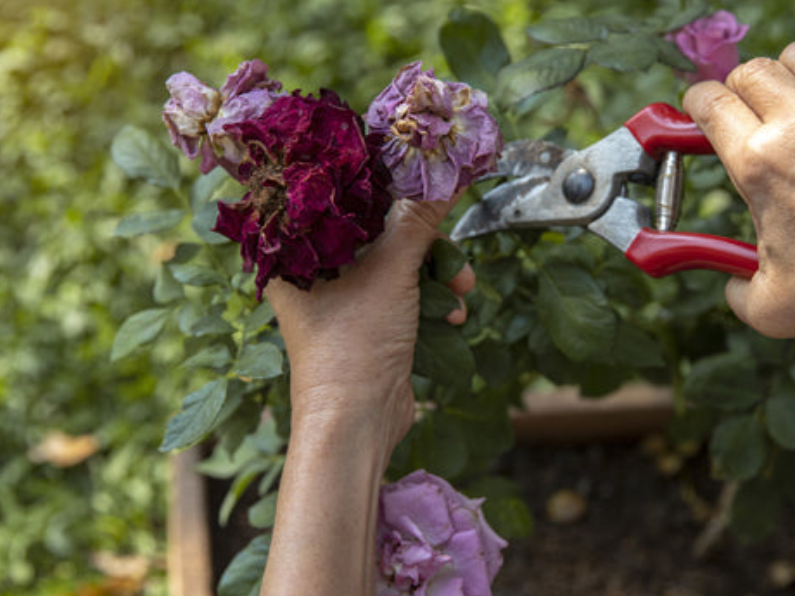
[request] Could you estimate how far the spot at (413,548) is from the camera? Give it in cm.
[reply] 60.8
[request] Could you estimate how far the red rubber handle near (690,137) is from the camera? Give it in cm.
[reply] 63.2
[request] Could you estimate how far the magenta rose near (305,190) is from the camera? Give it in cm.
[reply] 57.0
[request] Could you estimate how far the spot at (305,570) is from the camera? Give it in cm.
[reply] 57.9
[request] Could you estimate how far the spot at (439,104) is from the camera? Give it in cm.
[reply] 59.5
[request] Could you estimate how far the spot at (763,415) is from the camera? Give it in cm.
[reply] 77.4
